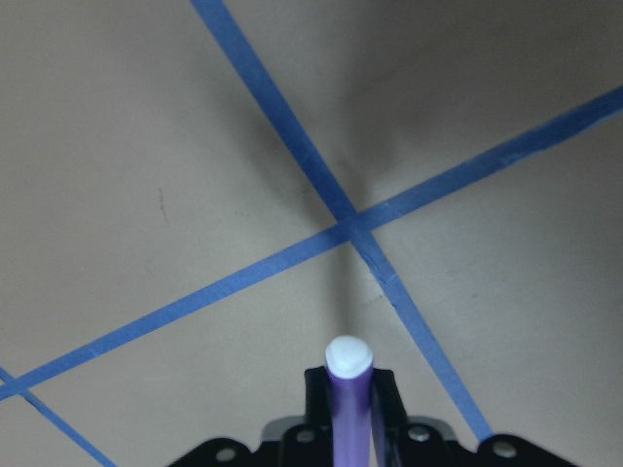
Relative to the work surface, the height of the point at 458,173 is 0 inches.
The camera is 7 inches above the work surface.
